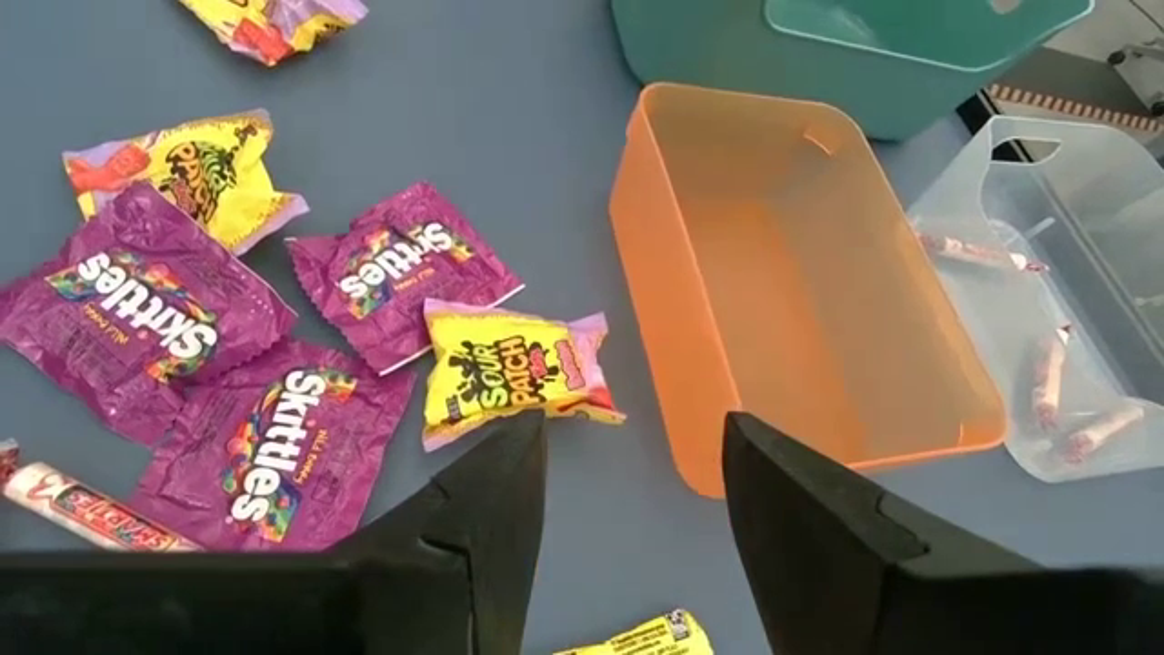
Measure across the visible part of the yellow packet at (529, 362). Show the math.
Real size ~ 6.5 cm
Opposite edges: (429, 377), (596, 353)
Size in the image = sqrt((596 - 429)**2 + (377 - 353)**2) = 169 px
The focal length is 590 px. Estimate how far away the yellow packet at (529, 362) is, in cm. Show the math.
Depth = focal length * real size / size in the image = 590 * 6.5 / 169 = 22.7 cm
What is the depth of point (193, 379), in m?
0.209
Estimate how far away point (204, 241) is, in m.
0.225
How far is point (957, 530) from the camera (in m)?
0.065
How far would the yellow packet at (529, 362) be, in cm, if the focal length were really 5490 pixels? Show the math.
Depth = focal length * real size / size in the image = 5490 * 6.5 / 169 = 211.2 cm
